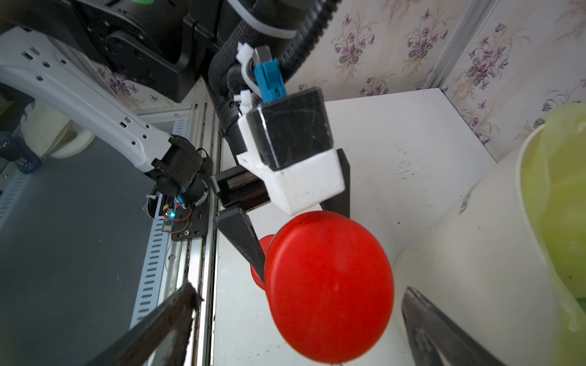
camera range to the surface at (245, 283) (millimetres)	392
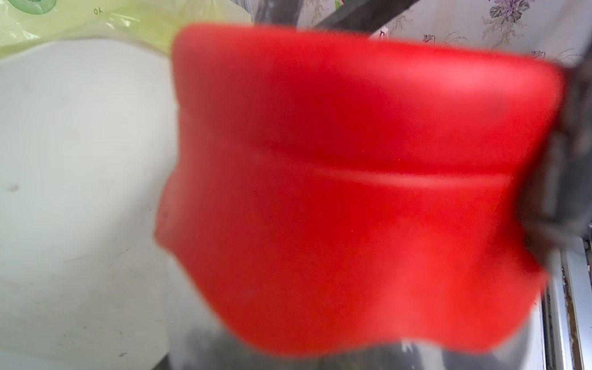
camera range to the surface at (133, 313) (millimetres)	231
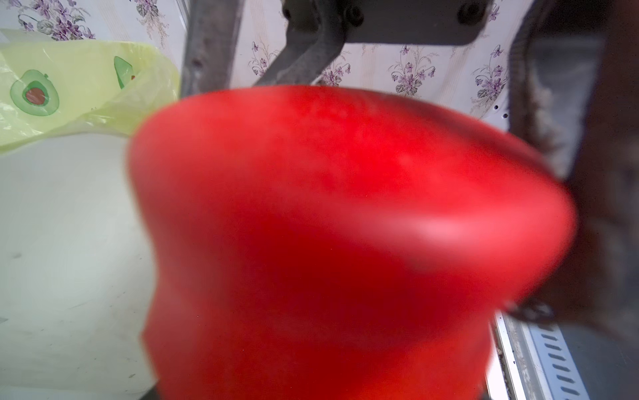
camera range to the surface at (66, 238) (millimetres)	123
